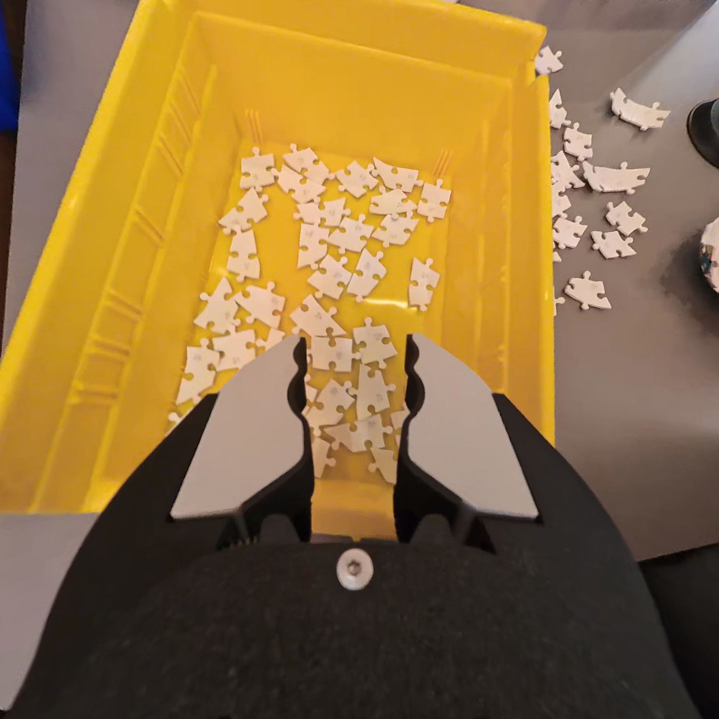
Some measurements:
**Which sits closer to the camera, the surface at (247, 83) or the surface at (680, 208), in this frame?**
the surface at (247, 83)

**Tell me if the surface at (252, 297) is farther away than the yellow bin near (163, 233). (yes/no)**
yes

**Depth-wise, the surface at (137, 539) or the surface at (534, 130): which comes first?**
the surface at (137, 539)

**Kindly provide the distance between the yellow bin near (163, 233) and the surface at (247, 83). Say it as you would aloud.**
thirteen centimetres

